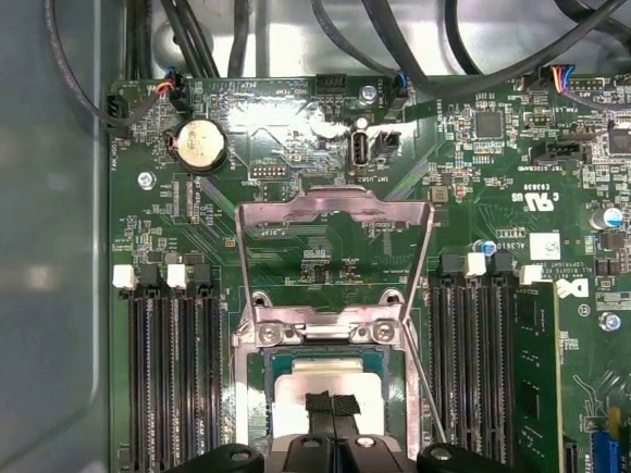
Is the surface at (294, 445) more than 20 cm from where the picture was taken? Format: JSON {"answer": false}
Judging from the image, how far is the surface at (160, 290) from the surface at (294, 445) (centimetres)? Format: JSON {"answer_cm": 8.8}
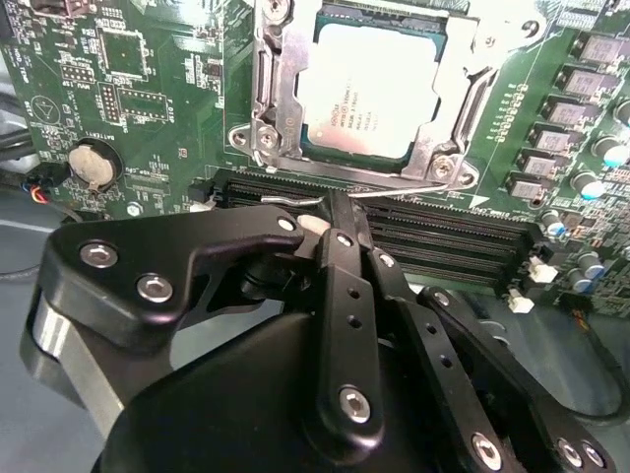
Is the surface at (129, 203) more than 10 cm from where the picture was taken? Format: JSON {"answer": true}
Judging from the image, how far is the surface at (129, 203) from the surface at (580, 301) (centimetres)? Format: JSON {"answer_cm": 23.0}
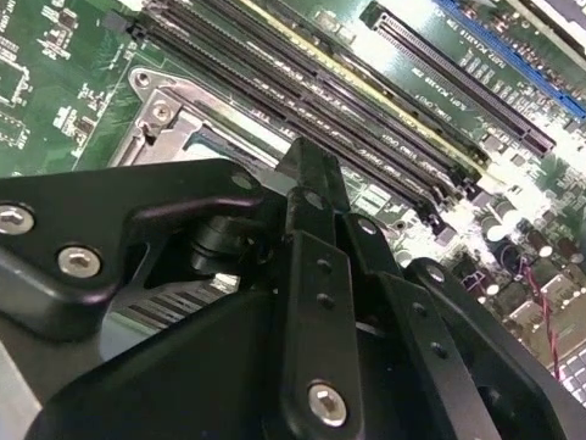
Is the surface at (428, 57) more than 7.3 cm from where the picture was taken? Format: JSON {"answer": true}
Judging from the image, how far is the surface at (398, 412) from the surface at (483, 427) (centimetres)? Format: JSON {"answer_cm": 1.2}
